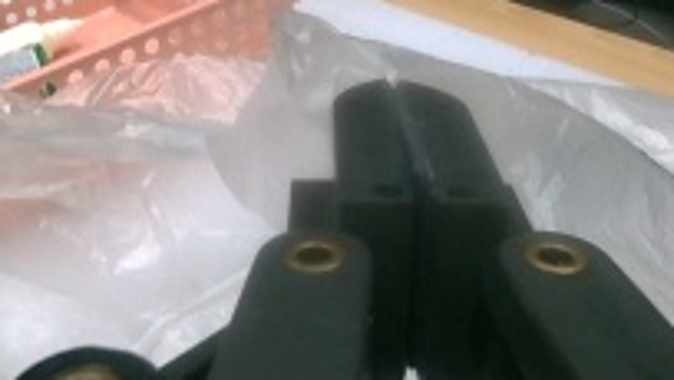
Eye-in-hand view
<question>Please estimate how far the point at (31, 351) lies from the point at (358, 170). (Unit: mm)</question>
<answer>269 millimetres</answer>
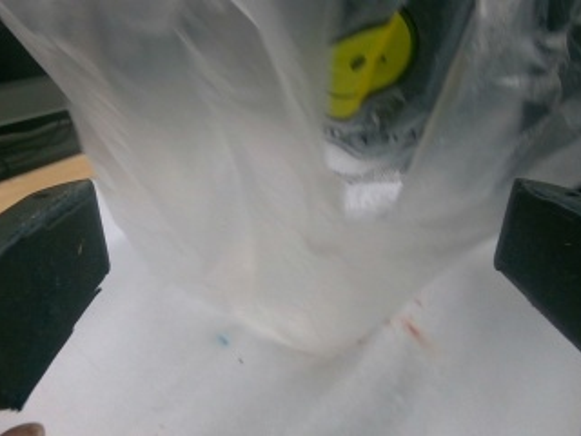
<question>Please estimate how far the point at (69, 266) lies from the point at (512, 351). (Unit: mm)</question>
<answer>333 millimetres</answer>
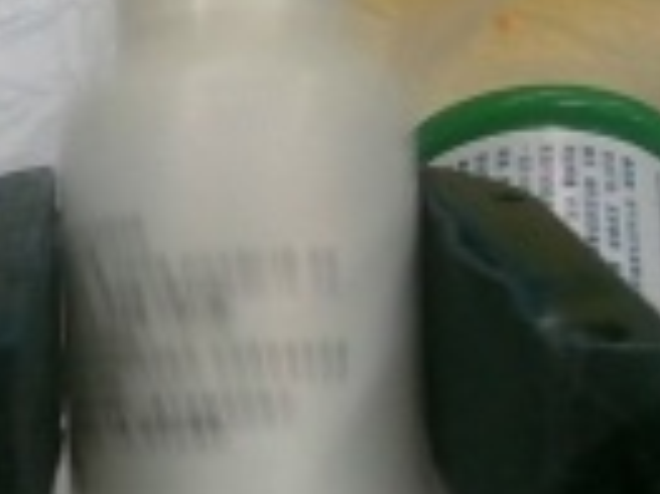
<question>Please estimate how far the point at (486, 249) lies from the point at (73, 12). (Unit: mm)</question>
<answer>98 millimetres</answer>
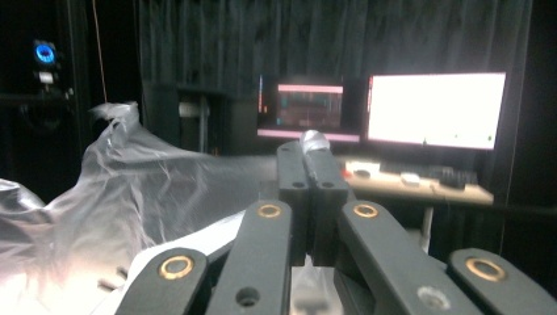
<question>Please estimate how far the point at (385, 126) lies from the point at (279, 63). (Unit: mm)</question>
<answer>932 millimetres</answer>
